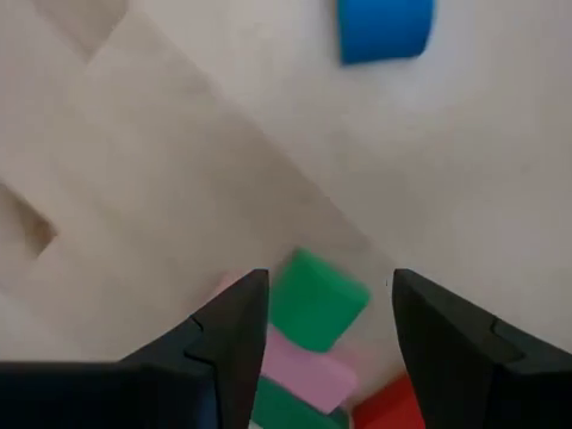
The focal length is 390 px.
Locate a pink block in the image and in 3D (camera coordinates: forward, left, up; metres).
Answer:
(306, 372), at (0.177, -0.010, -0.073)

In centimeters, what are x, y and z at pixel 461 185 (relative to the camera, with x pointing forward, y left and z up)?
(15.8, -7.3, 1.2)

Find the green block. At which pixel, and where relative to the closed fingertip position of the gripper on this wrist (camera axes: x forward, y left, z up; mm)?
[316, 299], offset (52, 1, -16)

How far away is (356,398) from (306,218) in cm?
9.8

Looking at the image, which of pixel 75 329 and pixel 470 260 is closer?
pixel 470 260

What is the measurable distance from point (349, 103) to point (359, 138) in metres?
0.01

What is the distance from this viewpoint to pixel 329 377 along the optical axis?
0.18 meters

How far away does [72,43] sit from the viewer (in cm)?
15.4

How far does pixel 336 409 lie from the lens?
0.628 feet

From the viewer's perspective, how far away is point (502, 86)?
0.479 ft

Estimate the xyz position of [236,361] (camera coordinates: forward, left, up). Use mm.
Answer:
(69, 9, -26)

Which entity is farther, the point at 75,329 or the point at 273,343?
the point at 75,329

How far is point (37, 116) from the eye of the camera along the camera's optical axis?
163mm

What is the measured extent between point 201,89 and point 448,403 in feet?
0.44

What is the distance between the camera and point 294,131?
0.16 metres

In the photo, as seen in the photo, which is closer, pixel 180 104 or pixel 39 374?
pixel 39 374

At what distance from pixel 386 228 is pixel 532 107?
0.07 meters

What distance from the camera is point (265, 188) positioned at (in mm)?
165

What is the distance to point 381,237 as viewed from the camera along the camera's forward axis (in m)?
0.17
